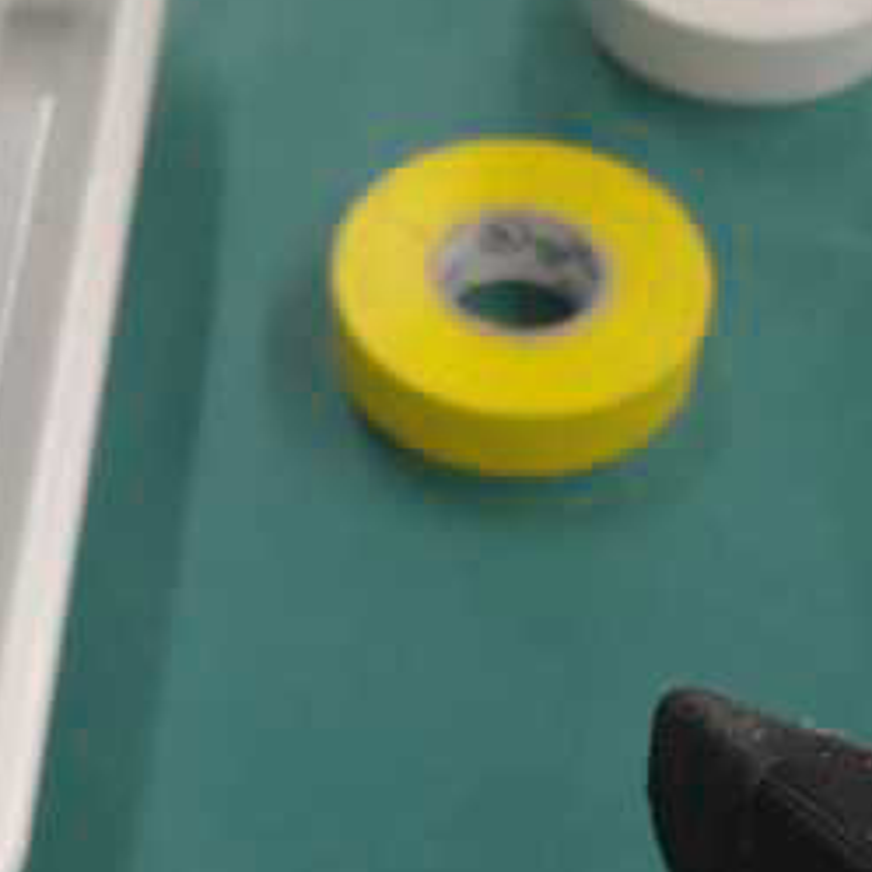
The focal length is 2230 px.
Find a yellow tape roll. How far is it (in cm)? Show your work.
Pixel: (523, 285)
Edges: (337, 308), (709, 308)
Size in pixels = 709 - 337 = 372 px
Actual size ≈ 7.2 cm
Distance from the camera = focal length × actual size / size in pixels = 2230 × 7.2 / 372 = 43.2 cm
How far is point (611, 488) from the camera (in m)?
0.434
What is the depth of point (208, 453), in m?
0.439
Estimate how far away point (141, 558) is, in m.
0.424
